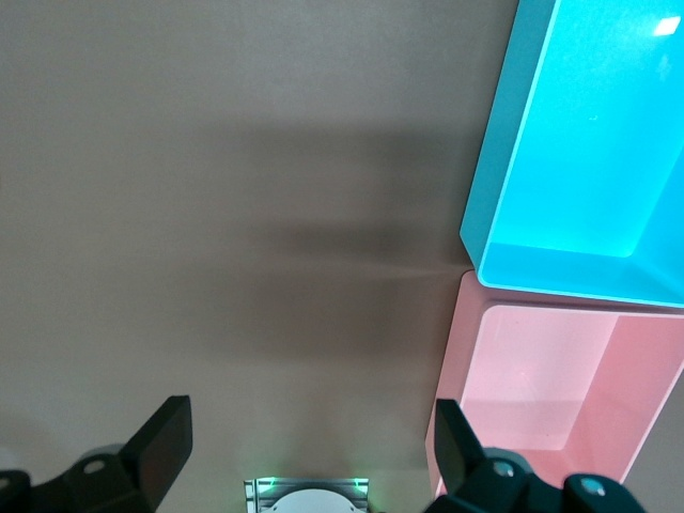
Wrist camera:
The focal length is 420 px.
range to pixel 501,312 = 52.8 centimeters
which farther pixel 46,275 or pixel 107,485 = pixel 46,275
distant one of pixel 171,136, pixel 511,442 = pixel 511,442
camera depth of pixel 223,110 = 41.8 centimeters
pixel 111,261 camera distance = 47.9 centimeters
